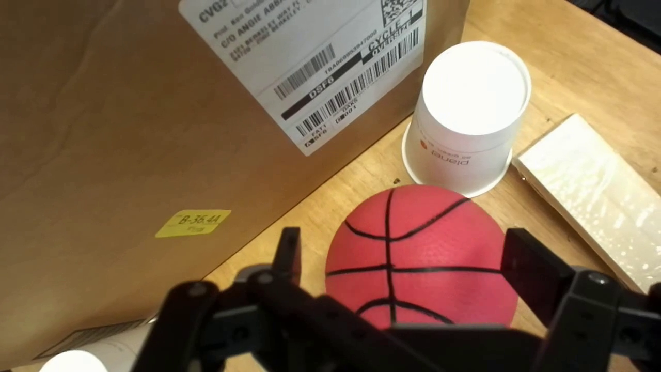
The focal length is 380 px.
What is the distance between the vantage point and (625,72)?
0.306 m

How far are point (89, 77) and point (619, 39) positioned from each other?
0.379 m

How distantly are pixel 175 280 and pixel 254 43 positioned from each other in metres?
0.214

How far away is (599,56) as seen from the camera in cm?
31.3

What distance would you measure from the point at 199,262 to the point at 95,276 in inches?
3.50

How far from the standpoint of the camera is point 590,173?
260 mm

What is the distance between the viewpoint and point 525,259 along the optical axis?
14.2cm

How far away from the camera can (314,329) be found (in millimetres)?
86

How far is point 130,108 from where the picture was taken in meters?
0.130

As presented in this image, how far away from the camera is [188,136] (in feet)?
0.530

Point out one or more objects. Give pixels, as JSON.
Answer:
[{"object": "red ball", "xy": [421, 243]}]

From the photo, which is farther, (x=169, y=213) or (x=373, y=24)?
(x=169, y=213)

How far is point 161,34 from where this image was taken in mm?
115

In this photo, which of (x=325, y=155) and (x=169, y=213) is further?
(x=325, y=155)

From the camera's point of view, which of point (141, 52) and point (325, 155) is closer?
point (141, 52)

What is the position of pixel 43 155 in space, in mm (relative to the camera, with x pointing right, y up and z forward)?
(-94, 11, 123)

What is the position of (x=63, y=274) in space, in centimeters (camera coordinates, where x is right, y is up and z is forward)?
(-13.2, -4.2, 18.7)

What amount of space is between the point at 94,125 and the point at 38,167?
2.3cm
